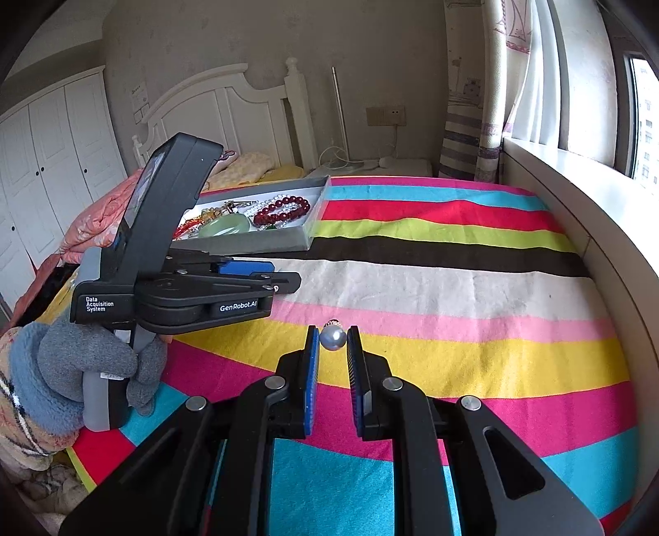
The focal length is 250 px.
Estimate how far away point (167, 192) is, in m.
0.104
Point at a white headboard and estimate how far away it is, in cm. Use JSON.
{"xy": [213, 105], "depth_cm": 108.6}
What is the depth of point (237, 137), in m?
1.189
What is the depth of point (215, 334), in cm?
20.3
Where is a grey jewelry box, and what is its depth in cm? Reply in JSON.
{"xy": [287, 239], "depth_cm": 27.2}
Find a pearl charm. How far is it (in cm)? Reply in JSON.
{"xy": [333, 335], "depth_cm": 12.2}
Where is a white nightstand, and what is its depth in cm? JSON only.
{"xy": [406, 166], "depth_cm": 94.7}
